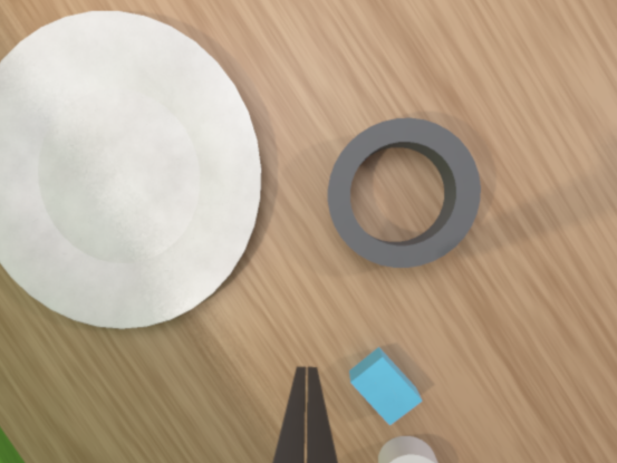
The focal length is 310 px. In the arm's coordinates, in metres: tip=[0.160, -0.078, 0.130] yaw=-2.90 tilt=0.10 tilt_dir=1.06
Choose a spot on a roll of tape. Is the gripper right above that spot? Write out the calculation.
Roll of tape: pixel (452, 176)
Going straight down, the gripper lands at: (317, 295)
Error right in the picture ≈ 0.097 m
Error up in the picture ≈ 0.099 m
Picture right, in the arm's axes = (cos(yaw), sin(yaw)) = (cos(-2.90), sin(-2.90)) = (-0.971, -0.239)
Picture up, in the arm's axes = (-sin(yaw), cos(yaw)) = (0.239, -0.971)
Move = error right * picture right + error up * picture up = 0.097 * (-0.971, -0.239) + 0.099 * (0.239, -0.971) = (-0.071, -0.119) m
New position = tip + move = (0.160, -0.078) + (-0.071, -0.119) = (0.089, -0.197) m
Length of the move = sqrt((-0.071)^2 + (-0.119)^2) = 0.139 m
Lined up (within 0.02 m)? 0.139 >= 0.02, so no
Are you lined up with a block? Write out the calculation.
Block: pixel (384, 386)
Going straight down, the gripper lands at: (317, 295)
Error right in the picture ≈ 0.056 m
Error up in the picture ≈ -0.067 m
Picture right, in the arm's axes = (cos(yaw), sin(yaw)) = (cos(-2.90), sin(-2.90)) = (-0.971, -0.239)
Picture up, in the arm's axes = (-sin(yaw), cos(yaw)) = (0.239, -0.971)
Move = error right * picture right + error up * picture up = 0.056 * (-0.971, -0.239) + (-0.067) * (0.239, -0.971) = (-0.070, 0.052) m
New position = tip + move = (0.160, -0.078) + (-0.070, 0.052) = (0.090, -0.026) m
Length of the move = sqrt((-0.070)^2 + 0.052^2) = 0.087 m
Lined up (within 0.02 m)? 0.087 >= 0.02, so no
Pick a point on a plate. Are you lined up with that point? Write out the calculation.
Plate: pixel (114, 170)
Going straight down, the gripper lands at: (317, 295)
Error right in the picture ≈ -0.177 m
Error up in the picture ≈ 0.106 m
Picture right, in the arm's axes = (cos(yaw), sin(yaw)) = (cos(-2.90), sin(-2.90)) = (-0.971, -0.239)
Picture up, in the arm's axes = (-sin(yaw), cos(yaw)) = (0.239, -0.971)
Move = error right * picture right + error up * picture up = -0.177 * (-0.971, -0.239) + 0.106 * (0.239, -0.971) = (0.197, -0.061) m
New position = tip + move = (0.160, -0.078) + (0.197, -0.061) = (0.357, -0.139) m
Length of the move = sqrt(0.197^2 + (-0.061)^2) = 0.206 m
Lined up (within 0.02 m)? 0.206 >= 0.02, so no
